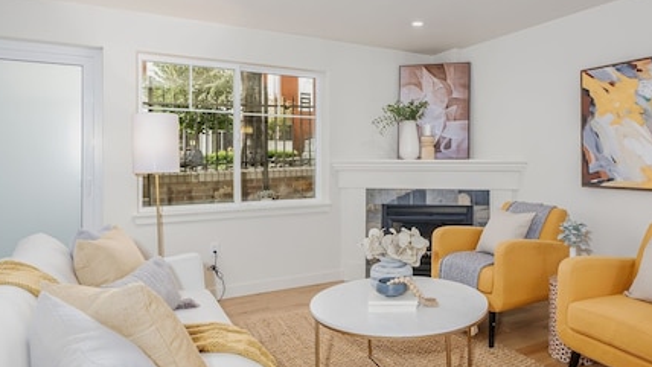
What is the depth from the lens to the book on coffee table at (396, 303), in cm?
218.6
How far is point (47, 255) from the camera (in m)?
2.015
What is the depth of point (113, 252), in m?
2.174
